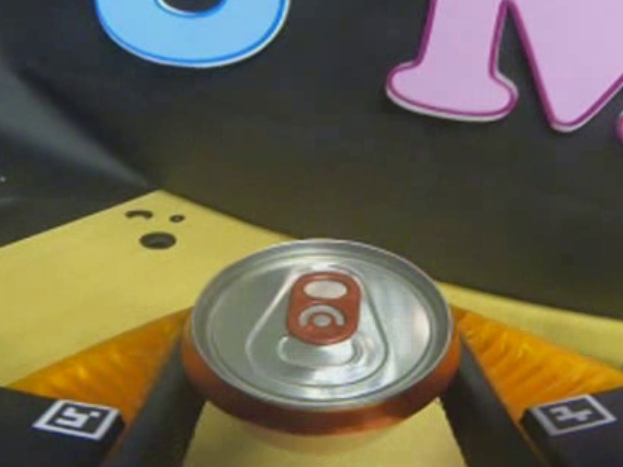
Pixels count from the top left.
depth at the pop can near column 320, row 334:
4.5 in
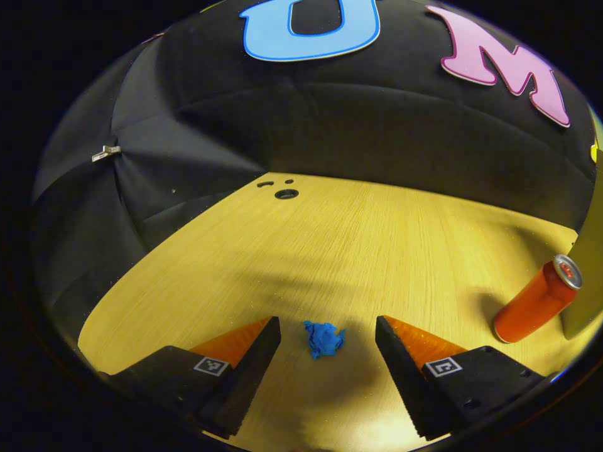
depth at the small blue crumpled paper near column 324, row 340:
6.1 in
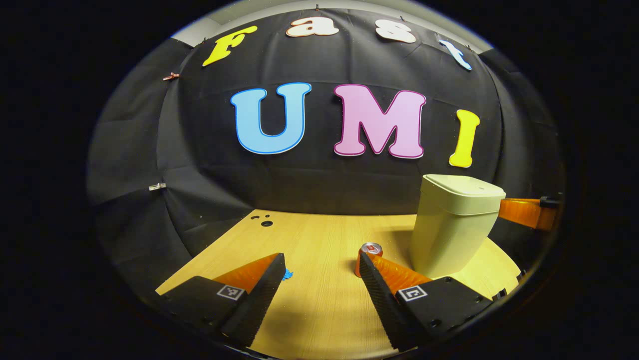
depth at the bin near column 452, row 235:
9.6 in
